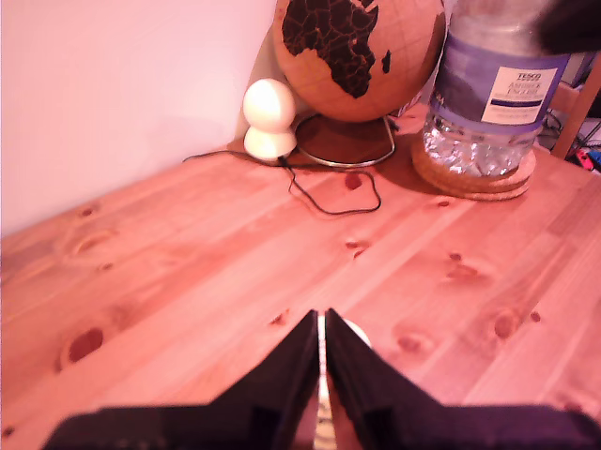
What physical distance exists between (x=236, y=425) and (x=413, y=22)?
59.4 cm

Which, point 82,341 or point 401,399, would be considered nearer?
point 401,399

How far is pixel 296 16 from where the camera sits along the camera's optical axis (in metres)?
0.570

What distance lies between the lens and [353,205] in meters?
0.654

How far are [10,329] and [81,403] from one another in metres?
0.144

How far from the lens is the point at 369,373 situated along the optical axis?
0.090 meters

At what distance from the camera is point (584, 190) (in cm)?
69.8

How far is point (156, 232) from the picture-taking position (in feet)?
1.964

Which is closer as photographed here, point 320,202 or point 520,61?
point 520,61

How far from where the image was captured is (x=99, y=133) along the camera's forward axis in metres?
0.580

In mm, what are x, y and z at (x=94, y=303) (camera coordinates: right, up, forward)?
(-253, -82, 499)

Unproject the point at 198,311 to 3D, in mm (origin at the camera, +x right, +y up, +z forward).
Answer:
(-130, -90, 490)

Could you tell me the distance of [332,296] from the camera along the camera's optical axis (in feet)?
1.675

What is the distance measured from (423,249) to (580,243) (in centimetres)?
22.3

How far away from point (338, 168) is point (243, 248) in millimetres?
251

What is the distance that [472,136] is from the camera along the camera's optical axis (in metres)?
0.591

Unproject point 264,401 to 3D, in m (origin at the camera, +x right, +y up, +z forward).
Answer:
(-0.009, -0.032, 0.080)

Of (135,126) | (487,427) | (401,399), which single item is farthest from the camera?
(135,126)

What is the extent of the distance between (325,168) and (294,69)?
0.180 m

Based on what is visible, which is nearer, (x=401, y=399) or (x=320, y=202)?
(x=401, y=399)

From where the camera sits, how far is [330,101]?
2.052 ft

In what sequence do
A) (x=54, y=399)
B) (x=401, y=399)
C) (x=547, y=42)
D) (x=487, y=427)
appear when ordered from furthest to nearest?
(x=54, y=399) > (x=547, y=42) > (x=401, y=399) > (x=487, y=427)

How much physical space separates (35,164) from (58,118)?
67mm
